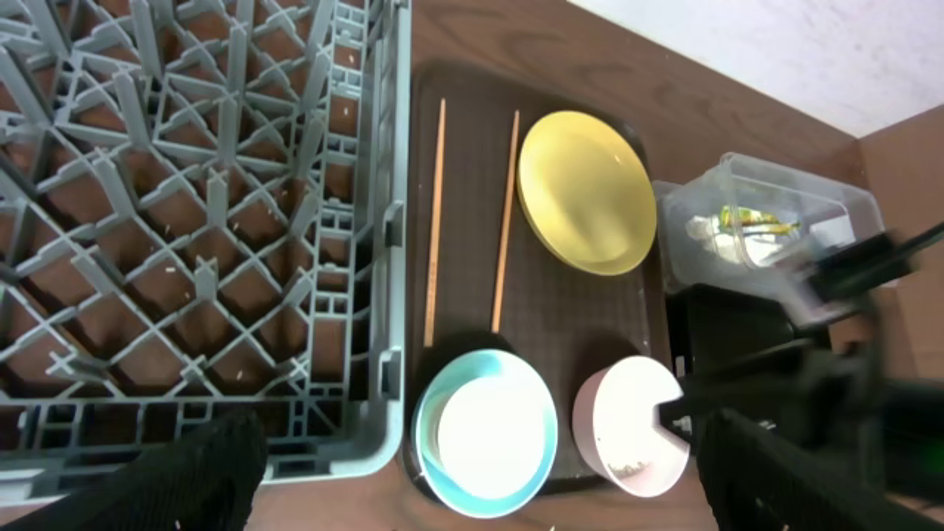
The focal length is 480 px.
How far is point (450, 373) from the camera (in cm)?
35.5
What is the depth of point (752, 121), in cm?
74.3
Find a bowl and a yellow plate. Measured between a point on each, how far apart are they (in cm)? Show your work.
Bowl: at (483, 373), depth ~ 37.2 cm
Yellow plate: at (584, 189), depth ~ 52.5 cm
Gap across the image ~ 20.2 cm
Depth gap = 52.5 - 37.2 = 15.3 cm
Total distance = sqrt(gap across the image**2 + depth gap**2) = sqrt(20.2**2 + 15.3**2) = 25.3 cm
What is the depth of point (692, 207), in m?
0.55
